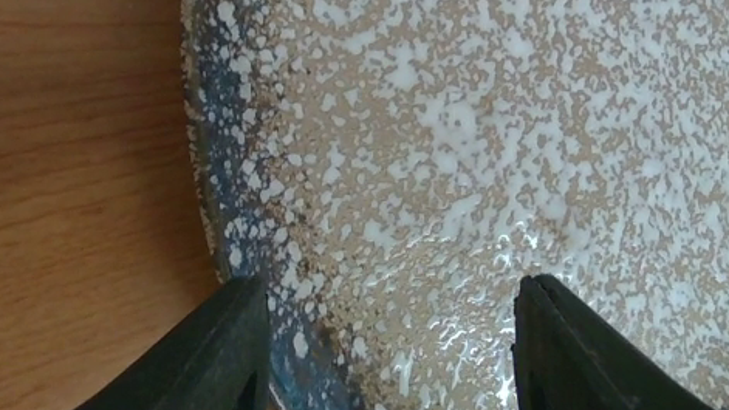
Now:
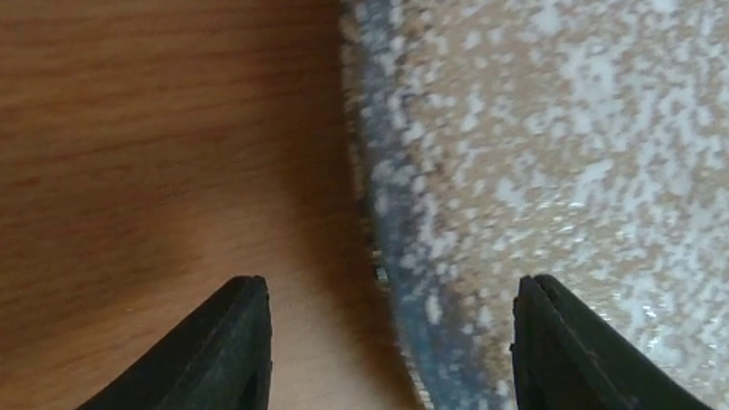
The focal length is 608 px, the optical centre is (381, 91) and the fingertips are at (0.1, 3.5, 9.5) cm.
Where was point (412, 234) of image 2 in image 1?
[274, 279]
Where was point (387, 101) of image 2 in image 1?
[241, 166]
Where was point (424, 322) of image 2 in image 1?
[290, 357]
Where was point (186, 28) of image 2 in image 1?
[63, 118]
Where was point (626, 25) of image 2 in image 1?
[483, 72]
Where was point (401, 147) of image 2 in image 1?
[259, 205]
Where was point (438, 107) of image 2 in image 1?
[298, 165]
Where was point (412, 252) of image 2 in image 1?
[274, 296]
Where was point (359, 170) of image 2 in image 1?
[210, 230]
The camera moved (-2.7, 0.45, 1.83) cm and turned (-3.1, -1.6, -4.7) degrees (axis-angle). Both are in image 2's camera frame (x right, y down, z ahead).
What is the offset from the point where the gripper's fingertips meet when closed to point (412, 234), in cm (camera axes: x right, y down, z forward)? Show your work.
Match in image 1: (274, 279)
Lens distortion: small
With the camera's turn undone = (274, 279) rotated by (3.1, 1.6, 4.7) degrees = (279, 234)
Disparity in x = 279 - 412 = -133 px
Pixels from centre = 279 - 381 = -102 px
Depth = (focal length · move right - pixels from centre · move ahead) / disparity = (608 · (-2.7) - (-102) · 1.83) / (-133) = (-1641.6 - (-186.66)) / (-133) = -1454.94 / (-133) = 10.9 cm
Right of the camera = (x - centre x) · depth / focal length = (412 - 381) · 10.9 / 608 = 0.6 cm
Down from the camera = (y - centre y) · depth / focal length = (234 - 91) · 10.9 / 608 = 2.6 cm
Offset = (right, down, depth) - fingertips = (0.6, 2.6, 10.9) - (0.1, 3.5, 9.5) = (0.5, -0.9, 1.4) cm
Between the fingers? no
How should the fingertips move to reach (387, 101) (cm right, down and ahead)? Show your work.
Match in image 1: (241, 166)
Lens distortion: small
With the camera's turn undone = (241, 166) rotated by (3.1, 1.6, 4.7) degrees = (255, 122)
Disparity in x = 255 - 387 = -132 px
Pixels from centre = 255 - 381 = -126 px
Depth = (focal length · move right - pixels from centre · move ahead) / disparity = (608 · (-2.7) - (-126) · 1.83) / (-132) = (-1641.6 - (-230.58)) / (-132) = -1411.02 / (-132) = 10.7 cm
Right of the camera = (x - centre x) · depth / focal length = (387 - 381) · 10.7 / 608 = 0.1 cm
Down from the camera = (y - centre y) · depth / focal length = (101 - 91) · 10.7 / 608 = 0.2 cm
Offset = (right, down, depth) - fingertips = (0.1, 0.2, 10.7) - (0.1, 3.5, 9.5) = (0.0, -3.3, 1.2) cm
Between the fingers? no
